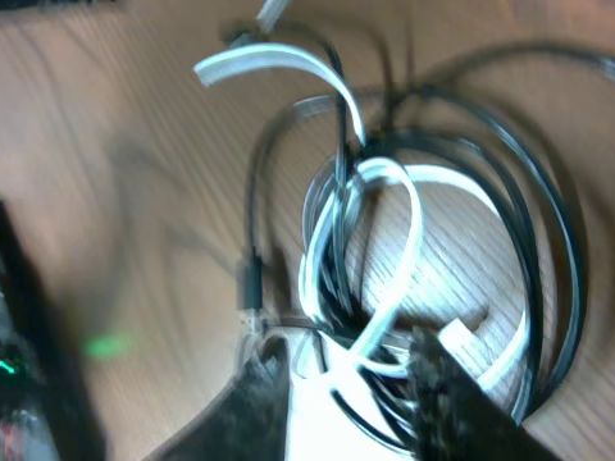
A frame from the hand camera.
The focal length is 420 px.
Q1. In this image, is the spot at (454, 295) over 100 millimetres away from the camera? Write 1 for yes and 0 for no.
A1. 1

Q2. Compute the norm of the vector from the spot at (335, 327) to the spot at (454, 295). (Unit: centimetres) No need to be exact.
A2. 6 centimetres

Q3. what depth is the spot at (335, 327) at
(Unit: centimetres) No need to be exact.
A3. 19 centimetres

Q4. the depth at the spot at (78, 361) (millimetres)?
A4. 350 millimetres

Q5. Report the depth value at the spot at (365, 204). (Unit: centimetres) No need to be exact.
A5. 20 centimetres

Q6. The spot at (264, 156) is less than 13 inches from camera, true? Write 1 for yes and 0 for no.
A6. 1

